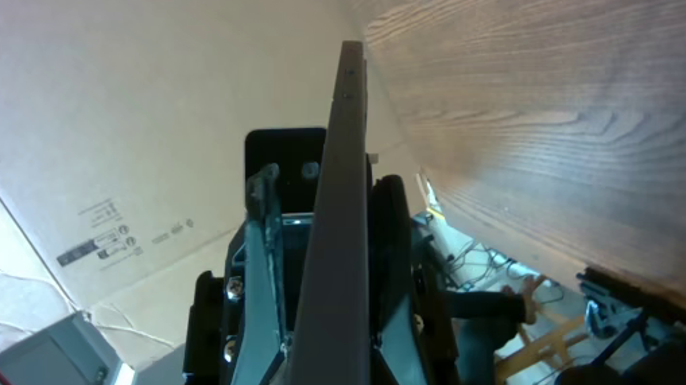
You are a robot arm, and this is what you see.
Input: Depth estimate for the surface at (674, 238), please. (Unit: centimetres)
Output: Close to 38 centimetres.
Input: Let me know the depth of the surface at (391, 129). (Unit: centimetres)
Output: 86 centimetres.
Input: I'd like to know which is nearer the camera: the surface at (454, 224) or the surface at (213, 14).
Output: The surface at (213, 14), by the look of it.
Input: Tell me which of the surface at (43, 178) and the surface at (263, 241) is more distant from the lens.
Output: The surface at (43, 178) is farther.
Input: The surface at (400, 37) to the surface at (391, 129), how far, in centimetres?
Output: Somewhere around 23 centimetres.
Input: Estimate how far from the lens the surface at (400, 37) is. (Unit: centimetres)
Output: The depth is 67 centimetres.
